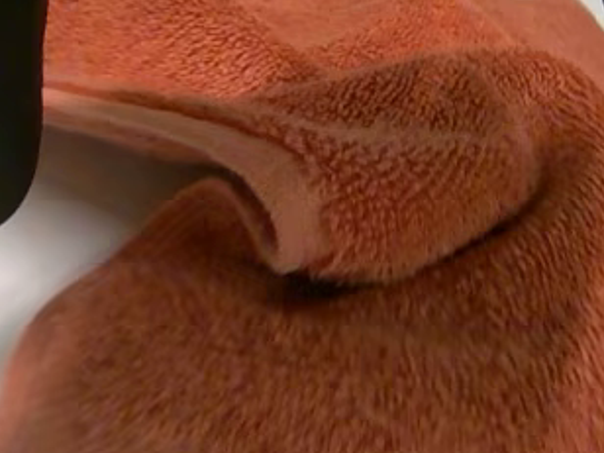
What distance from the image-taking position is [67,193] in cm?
19.1

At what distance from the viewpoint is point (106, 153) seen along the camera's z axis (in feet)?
0.68

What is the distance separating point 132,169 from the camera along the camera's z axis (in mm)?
203

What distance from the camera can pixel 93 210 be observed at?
0.618 ft

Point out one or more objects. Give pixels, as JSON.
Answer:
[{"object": "towel", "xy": [487, 289]}]

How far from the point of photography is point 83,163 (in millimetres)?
200
